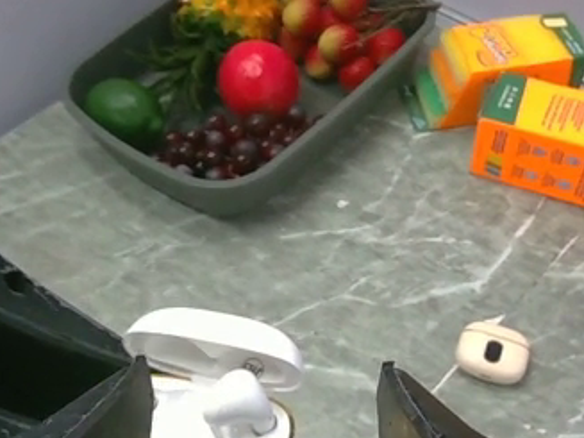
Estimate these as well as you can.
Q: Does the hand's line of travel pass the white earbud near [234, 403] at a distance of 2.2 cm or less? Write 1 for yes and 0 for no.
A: 0
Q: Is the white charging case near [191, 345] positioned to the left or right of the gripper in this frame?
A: left
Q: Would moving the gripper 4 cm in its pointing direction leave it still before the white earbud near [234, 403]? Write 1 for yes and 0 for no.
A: 0
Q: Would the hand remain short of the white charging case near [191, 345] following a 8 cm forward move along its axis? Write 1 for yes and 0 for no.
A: 0
